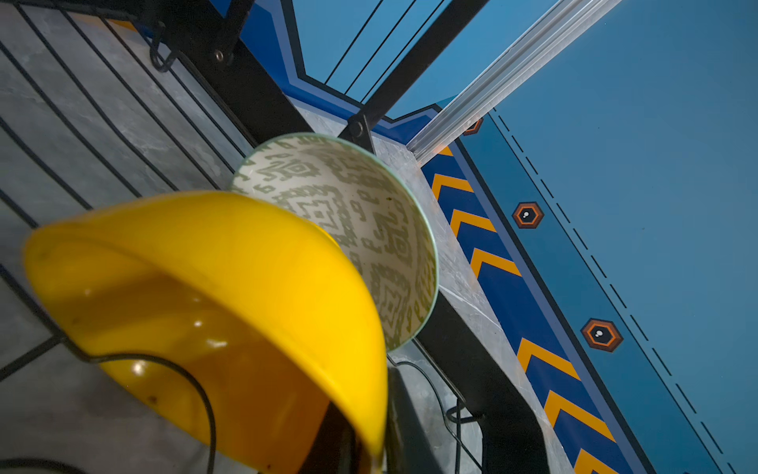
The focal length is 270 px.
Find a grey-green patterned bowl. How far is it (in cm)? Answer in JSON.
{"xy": [312, 173], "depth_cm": 14.4}
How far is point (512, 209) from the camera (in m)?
0.476
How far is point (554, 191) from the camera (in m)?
0.437
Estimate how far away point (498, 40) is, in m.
0.424
